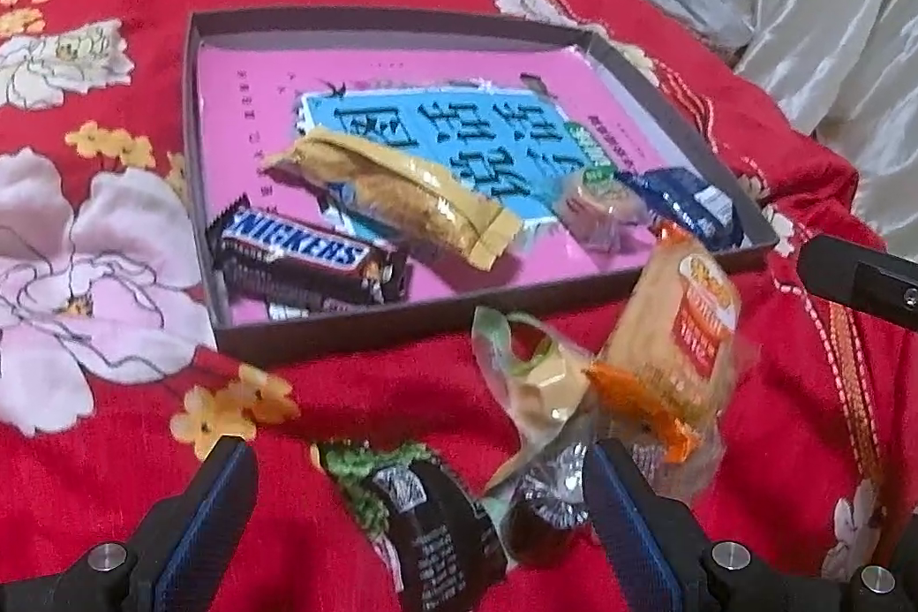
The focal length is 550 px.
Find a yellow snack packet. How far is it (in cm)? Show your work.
Location: (418, 197)
Edge pixels: (379, 222), (410, 155)
Size in pixels = √((410 - 379)² + (222 - 155)²) = 74 px
True size ≈ 3.0 cm
Depth = focal length × true size / size in pixels = 550 × 3.0 / 74 = 22.3 cm
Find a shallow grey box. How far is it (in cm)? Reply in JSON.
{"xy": [286, 340], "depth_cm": 16.7}
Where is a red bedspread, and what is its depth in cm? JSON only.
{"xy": [6, 109], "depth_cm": 20.1}
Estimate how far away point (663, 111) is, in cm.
33.8
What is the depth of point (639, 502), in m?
0.090
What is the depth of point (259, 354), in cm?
16.7
